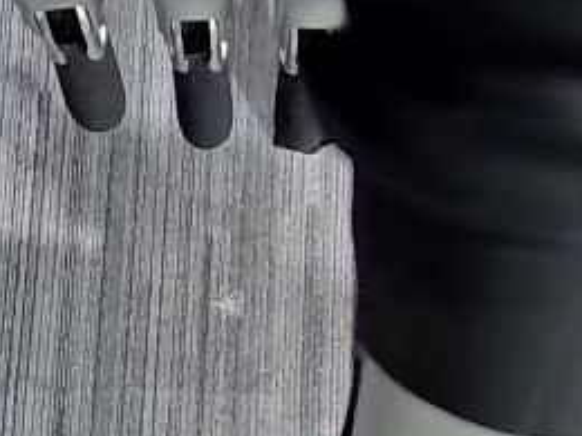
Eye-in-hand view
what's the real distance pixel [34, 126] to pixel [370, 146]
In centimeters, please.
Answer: Looks like 60.3 centimeters.
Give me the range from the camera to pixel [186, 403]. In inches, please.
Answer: Around 24.5 inches.
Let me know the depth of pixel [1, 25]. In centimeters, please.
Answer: The depth is 62.5 centimeters.
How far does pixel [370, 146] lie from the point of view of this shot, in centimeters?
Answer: The camera is 6.8 centimeters from pixel [370, 146].
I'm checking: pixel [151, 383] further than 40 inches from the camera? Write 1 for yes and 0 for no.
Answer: 0
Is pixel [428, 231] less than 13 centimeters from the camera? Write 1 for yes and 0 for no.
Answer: 1
